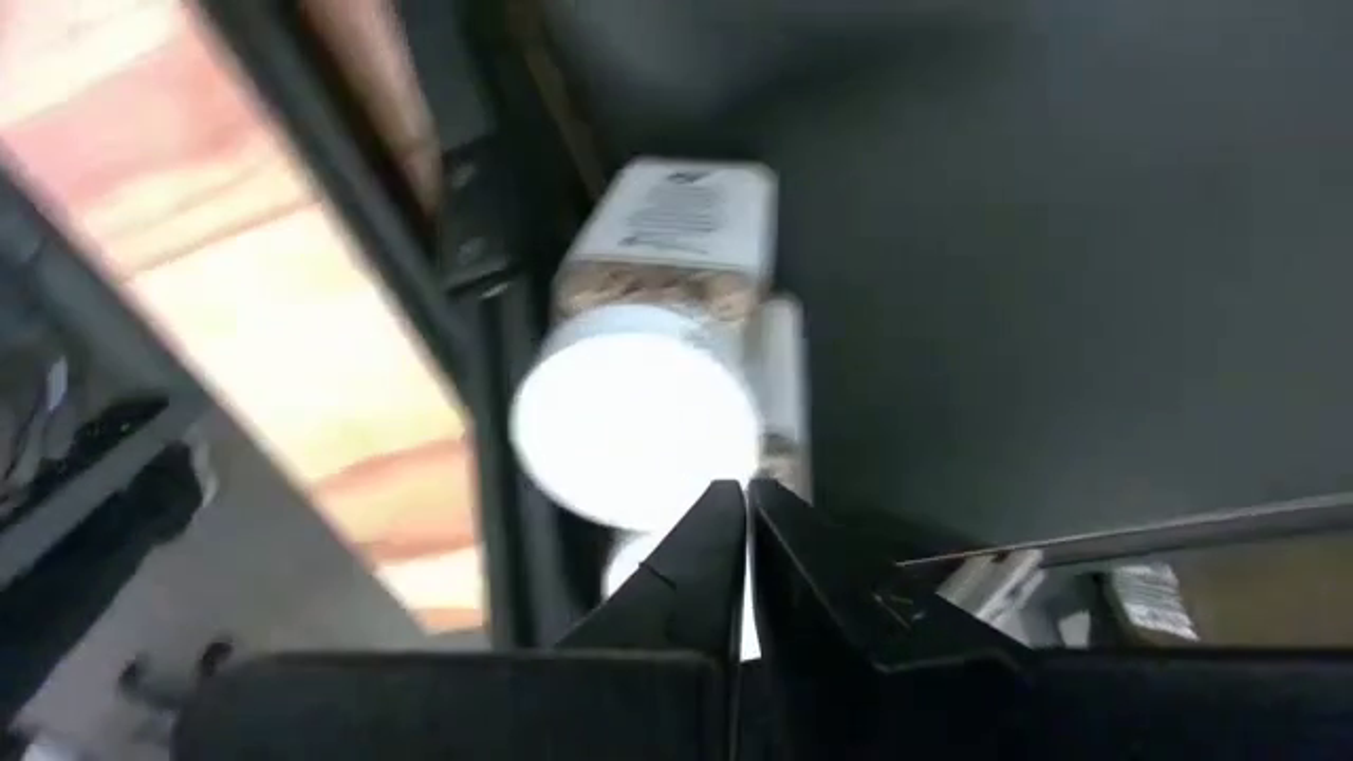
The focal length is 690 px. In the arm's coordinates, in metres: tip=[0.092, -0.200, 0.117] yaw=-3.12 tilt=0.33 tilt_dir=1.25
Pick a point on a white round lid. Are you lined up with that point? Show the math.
White round lid: pixel (637, 425)
Where the gripper would land: (751, 416)
Error right in the image ≈ -0.022 m
Error up in the image ≈ -0.005 m
Image right, in the arm's axes = (cos(yaw), sin(yaw)) = (cos(-3.12), sin(-3.12)) = (-1.000, -0.022)
Image up, in the arm's axes = (-sin(yaw), cos(yaw)) = (0.022, -1.000)
Move = error right × image right + error up × image up = -0.022 × (-1.000, -0.022) + (-0.005) × (0.022, -1.000) = (0.022, 0.005) m
Goal = tip + move = (0.092, -0.200) + (0.022, 0.005) = (0.114, -0.195) m
Distance to move = √(0.022² + 0.005²) = 0.023 m
Lined up (within 0.02 m)? 0.023 ≥ 0.02, so no
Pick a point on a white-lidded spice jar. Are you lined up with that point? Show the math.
White-lidded spice jar: pixel (673, 246)
Where the gripper would land: (751, 416)
Error right in the image ≈ -0.020 m
Error up in the image ≈ 0.014 m
Image right, in the arm's axes = (cos(yaw), sin(yaw)) = (cos(-3.12), sin(-3.12)) = (-1.000, -0.022)
Image up, in the arm's axes = (-sin(yaw), cos(yaw)) = (0.022, -1.000)
Move = error right × image right + error up × image up = -0.020 × (-1.000, -0.022) + 0.014 × (0.022, -1.000) = (0.020, -0.014) m
Goal = tip + move = (0.092, -0.200) + (0.020, -0.014) = (0.112, -0.214) m
Distance to move = √(0.020² + (-0.014)²) = 0.024 m
Lined up (within 0.02 m)? 0.024 ≥ 0.02, so no
